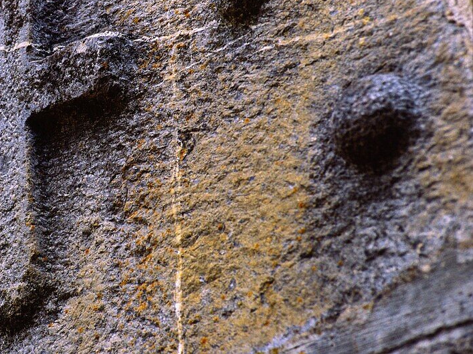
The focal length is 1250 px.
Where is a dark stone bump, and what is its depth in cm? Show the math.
Pixel: (375, 122)
Endpoints: (354, 165), (397, 76)
Size in pixels = sqrt((397 - 354)^2 + (165 - 76)^2) = 99 px
Actual size ≈ 11.5 cm
Depth = focal length * actual size / size in pixels = 1250 * 11.5 / 99 = 145.2 cm
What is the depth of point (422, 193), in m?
1.41
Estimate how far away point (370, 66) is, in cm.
149.5
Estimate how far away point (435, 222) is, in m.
1.39
